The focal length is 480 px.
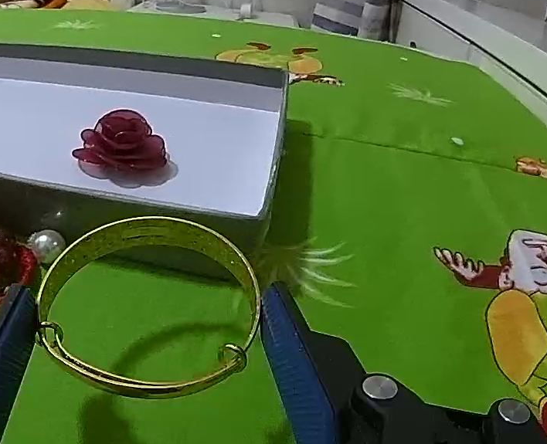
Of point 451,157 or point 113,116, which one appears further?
point 451,157

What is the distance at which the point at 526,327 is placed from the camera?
18.9 cm

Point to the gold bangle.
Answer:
(149,309)

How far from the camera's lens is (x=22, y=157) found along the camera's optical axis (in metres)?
0.230

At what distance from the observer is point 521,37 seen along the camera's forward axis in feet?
1.589

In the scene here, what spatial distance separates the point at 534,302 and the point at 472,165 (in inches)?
5.13

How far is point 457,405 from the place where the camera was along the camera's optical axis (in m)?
0.154

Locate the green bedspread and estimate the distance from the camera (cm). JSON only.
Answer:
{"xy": [415, 208], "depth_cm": 25.3}

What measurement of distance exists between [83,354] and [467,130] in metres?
0.332

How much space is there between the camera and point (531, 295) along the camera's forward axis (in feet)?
0.677

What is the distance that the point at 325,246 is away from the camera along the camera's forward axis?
0.705 feet

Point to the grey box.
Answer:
(268,162)

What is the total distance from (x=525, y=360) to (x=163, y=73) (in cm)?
27.8

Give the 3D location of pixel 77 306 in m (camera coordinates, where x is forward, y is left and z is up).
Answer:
(0.161, 0.070, -0.032)

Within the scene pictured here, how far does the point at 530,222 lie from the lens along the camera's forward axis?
0.856ft

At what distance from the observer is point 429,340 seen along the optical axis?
0.582 feet

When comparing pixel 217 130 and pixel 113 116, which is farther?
pixel 217 130

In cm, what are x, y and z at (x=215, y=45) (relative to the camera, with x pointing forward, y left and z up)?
(46.2, 5.4, 18.0)

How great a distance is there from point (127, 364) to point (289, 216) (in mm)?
111
